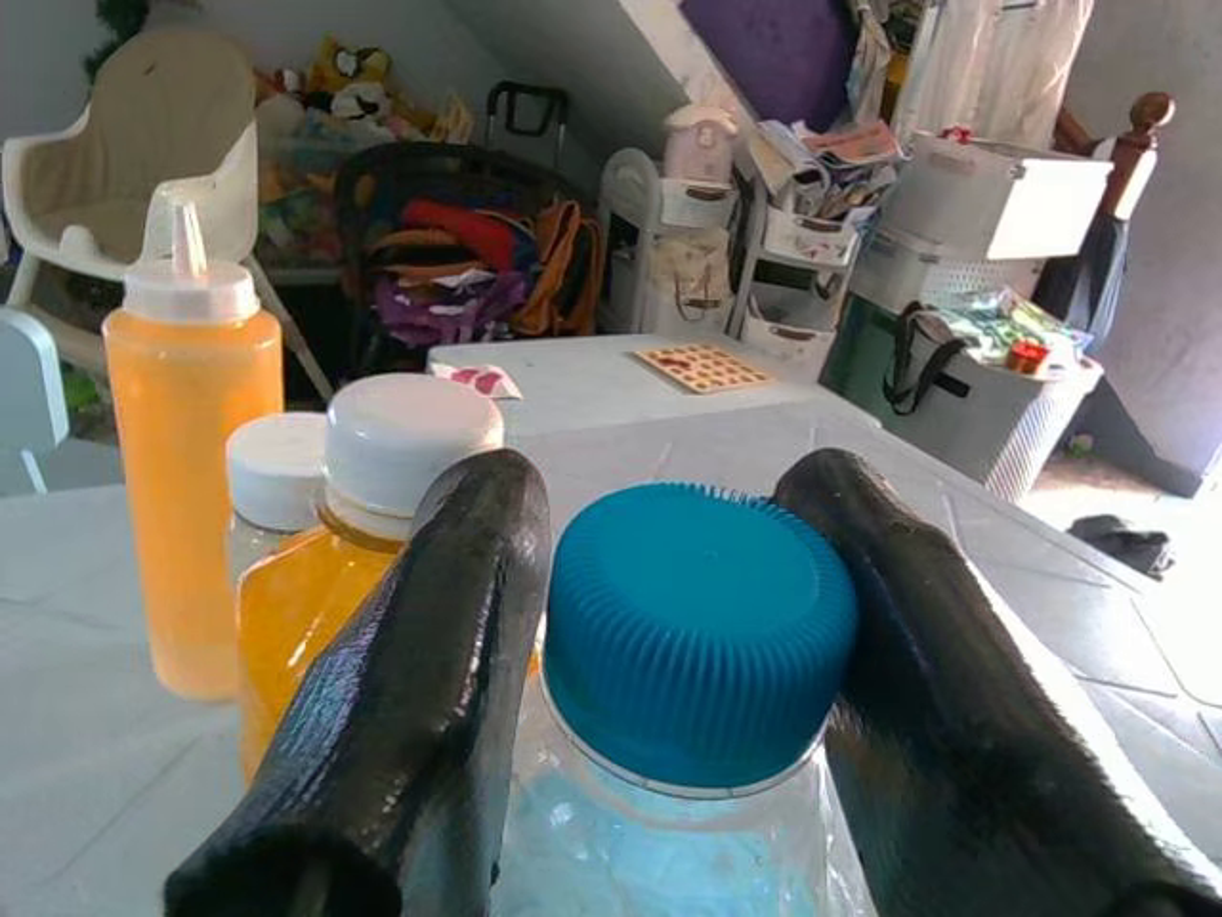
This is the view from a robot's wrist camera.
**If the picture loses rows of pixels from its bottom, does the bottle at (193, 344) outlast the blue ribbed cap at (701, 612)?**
yes

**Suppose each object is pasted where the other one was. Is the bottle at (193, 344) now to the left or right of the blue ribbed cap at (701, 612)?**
right

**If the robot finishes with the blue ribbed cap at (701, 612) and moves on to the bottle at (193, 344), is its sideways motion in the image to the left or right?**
left

